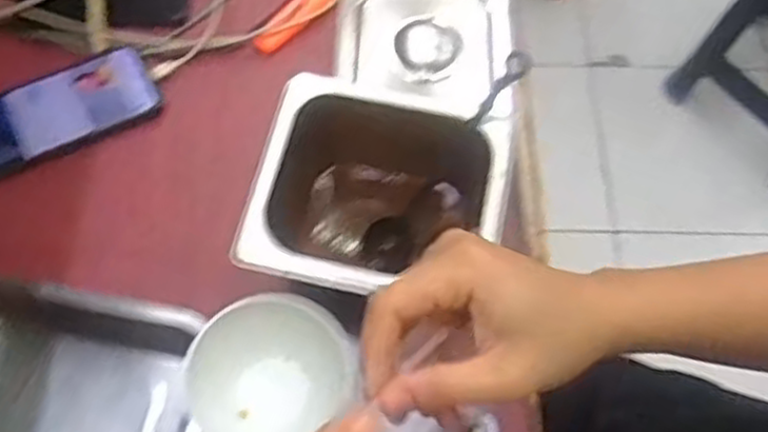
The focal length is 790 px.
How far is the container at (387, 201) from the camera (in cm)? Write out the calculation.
Opposite edges: (258, 167), (501, 233)
Actual span ≈ 18.9 cm
Span in the image = √((501 - 258)² + (233 - 167)²) = 252 px
Distance from the camera = focal length × actual span / span in the image = 790 × 18.9 / 252 = 59.2 cm
